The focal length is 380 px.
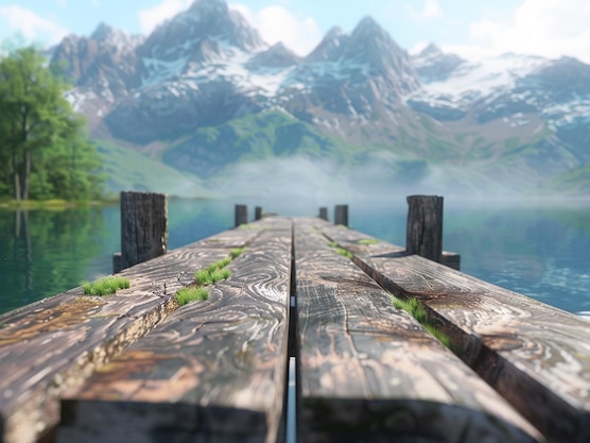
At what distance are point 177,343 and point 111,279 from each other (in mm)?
1514

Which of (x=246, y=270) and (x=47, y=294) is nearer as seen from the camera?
(x=246, y=270)

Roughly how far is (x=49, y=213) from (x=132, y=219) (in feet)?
119

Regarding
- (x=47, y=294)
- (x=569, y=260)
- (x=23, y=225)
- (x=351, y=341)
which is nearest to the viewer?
(x=351, y=341)

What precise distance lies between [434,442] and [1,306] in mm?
8673

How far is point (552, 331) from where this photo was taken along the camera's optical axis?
2108 millimetres

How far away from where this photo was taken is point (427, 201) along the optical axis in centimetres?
627

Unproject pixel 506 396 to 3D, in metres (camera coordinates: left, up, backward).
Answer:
(-0.91, -0.76, -1.67)

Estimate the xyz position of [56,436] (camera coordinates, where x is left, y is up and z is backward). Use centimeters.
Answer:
(85, -76, -135)

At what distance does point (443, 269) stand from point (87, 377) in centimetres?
373

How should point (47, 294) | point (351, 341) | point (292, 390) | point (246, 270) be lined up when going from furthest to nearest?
point (47, 294) > point (246, 270) > point (292, 390) > point (351, 341)

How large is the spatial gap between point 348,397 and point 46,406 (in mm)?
1087

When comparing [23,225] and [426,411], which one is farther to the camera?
[23,225]

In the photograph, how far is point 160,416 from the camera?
1.27m

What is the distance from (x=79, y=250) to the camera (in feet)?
47.9

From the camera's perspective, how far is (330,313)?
2366 millimetres

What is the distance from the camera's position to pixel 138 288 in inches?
121

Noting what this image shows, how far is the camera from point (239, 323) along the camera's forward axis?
84.4 inches

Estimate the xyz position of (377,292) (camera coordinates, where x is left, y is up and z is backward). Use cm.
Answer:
(-64, -56, -301)

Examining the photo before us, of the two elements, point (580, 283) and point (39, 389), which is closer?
point (39, 389)

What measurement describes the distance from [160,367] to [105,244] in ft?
55.4

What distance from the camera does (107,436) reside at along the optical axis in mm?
1307

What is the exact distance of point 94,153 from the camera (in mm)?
54203
